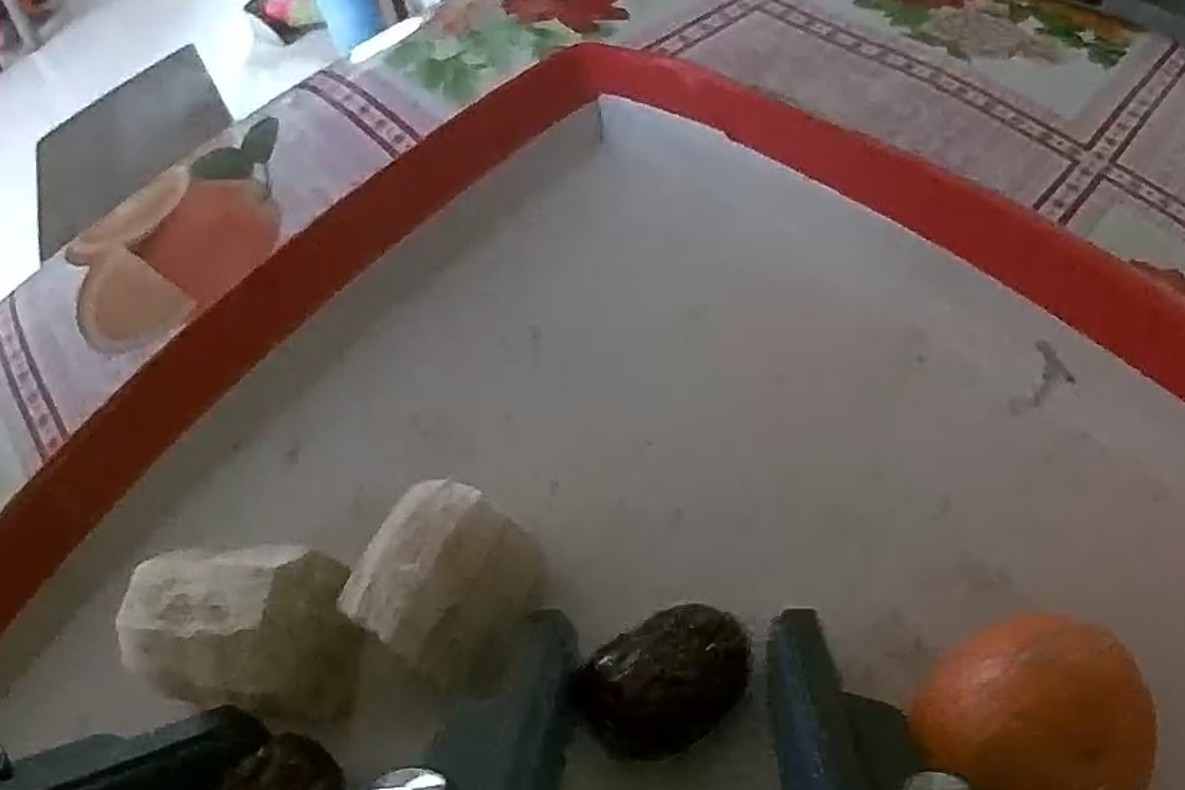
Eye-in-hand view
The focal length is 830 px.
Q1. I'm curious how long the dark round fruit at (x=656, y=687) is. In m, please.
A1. about 0.026 meters

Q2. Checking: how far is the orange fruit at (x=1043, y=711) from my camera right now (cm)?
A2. about 8.9 centimeters

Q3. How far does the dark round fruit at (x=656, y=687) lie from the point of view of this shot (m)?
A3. about 0.111 meters

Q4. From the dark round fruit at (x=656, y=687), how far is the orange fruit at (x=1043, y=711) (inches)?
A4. about 2.1 inches

